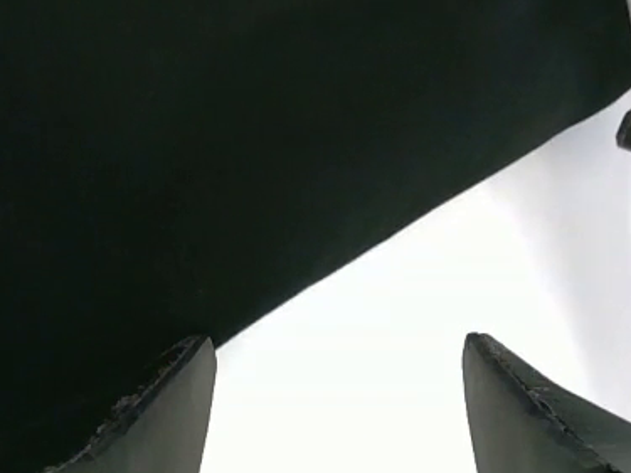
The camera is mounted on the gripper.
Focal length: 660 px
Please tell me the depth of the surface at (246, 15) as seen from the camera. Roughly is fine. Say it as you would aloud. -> One hundred sixty-three millimetres.
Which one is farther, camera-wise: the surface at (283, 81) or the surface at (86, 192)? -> The surface at (283, 81).
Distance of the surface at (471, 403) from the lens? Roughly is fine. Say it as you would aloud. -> One hundred forty-two millimetres.
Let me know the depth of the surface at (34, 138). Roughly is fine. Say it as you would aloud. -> One hundred thirty-four millimetres.
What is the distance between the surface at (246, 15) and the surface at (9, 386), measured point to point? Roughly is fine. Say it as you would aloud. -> Ninety-nine millimetres.
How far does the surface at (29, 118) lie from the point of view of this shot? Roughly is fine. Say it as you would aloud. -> One hundred thirty-three millimetres.
